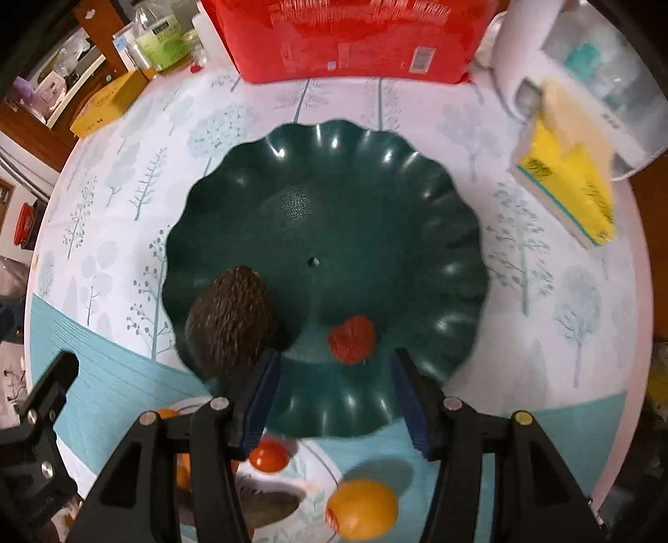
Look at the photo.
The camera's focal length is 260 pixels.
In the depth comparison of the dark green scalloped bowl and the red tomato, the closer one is the red tomato.
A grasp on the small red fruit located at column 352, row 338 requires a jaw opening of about 3.0 centimeters.
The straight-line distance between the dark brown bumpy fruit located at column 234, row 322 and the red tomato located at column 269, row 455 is 10.3 centimeters.
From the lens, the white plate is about 16.1 centimeters away.
